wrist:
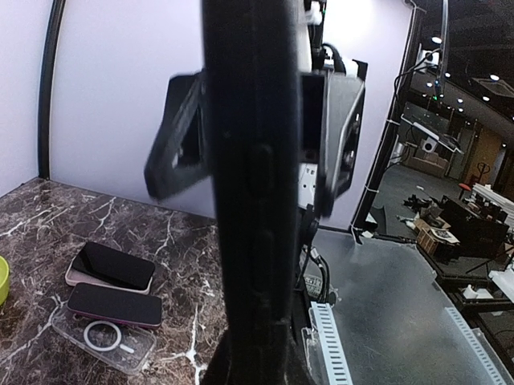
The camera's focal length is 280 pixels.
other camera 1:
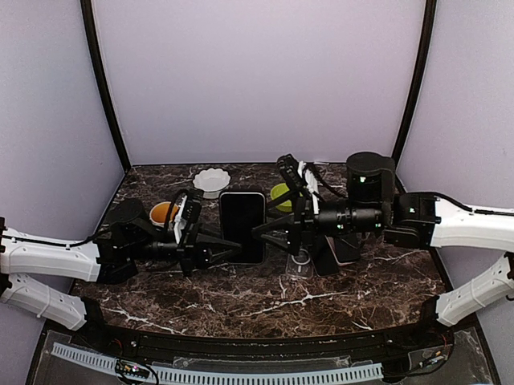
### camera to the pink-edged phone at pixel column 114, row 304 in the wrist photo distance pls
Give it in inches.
14.0 in.

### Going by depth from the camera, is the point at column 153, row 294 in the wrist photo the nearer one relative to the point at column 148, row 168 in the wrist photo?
No.

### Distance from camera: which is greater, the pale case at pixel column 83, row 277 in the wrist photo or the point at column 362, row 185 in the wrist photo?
The point at column 362, row 185 in the wrist photo.

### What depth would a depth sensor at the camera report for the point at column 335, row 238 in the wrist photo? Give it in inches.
29.8 in.

